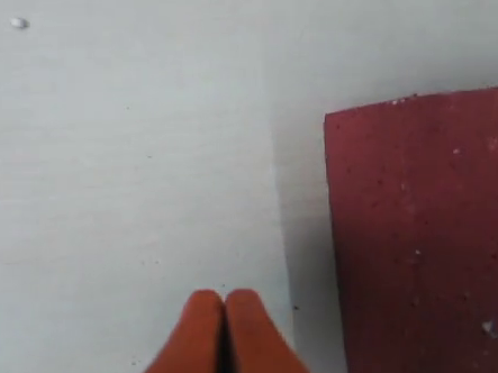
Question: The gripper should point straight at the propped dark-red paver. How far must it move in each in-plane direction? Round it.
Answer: right by 6 centimetres, up by 2 centimetres

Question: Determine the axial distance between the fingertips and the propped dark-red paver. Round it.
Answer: 4 centimetres

